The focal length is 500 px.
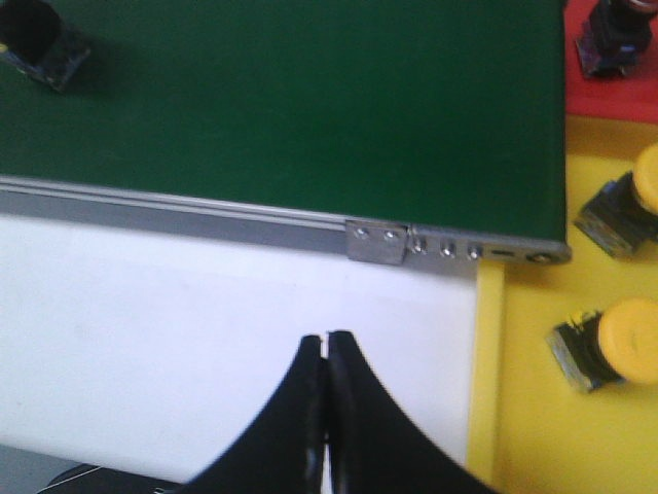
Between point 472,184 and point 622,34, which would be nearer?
point 472,184

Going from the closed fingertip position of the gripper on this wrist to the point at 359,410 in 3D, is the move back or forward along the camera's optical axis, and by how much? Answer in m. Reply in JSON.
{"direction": "back", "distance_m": 0.036}

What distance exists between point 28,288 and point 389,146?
250 mm

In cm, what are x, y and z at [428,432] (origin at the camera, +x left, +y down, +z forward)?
(-5.9, 11.3, 29.1)

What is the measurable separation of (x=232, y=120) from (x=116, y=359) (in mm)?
164

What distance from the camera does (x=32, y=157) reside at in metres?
0.28

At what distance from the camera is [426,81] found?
0.28 metres

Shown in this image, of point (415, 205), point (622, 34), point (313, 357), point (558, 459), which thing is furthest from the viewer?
point (622, 34)

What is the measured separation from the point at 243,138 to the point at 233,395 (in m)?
0.15

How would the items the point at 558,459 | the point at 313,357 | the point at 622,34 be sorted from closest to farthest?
the point at 313,357
the point at 558,459
the point at 622,34

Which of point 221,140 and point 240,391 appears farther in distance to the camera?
point 240,391

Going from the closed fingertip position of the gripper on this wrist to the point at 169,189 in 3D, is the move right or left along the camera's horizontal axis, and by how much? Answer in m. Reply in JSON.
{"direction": "left", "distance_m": 0.087}

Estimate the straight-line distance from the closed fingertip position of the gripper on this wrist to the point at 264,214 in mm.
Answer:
165

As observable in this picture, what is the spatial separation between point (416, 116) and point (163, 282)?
189 mm

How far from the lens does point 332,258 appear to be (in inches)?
12.93

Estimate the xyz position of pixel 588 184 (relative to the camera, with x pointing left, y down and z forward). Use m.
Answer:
(-0.170, -0.033, 0.331)

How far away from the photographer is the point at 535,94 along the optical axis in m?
0.28

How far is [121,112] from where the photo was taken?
286 millimetres

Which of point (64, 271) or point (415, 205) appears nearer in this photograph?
point (415, 205)

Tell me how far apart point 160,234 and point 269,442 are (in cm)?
28.7

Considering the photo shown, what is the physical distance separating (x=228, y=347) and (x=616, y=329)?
0.21 metres

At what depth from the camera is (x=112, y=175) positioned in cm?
27.5

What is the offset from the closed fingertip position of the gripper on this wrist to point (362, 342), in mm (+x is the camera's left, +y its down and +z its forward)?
(-20, 34, 194)

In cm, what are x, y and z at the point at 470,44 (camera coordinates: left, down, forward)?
(-8.1, -10.7, 28.7)

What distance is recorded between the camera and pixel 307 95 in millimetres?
283

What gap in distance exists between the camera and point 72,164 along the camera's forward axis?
0.913 ft

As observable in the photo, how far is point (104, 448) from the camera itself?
0.30 m
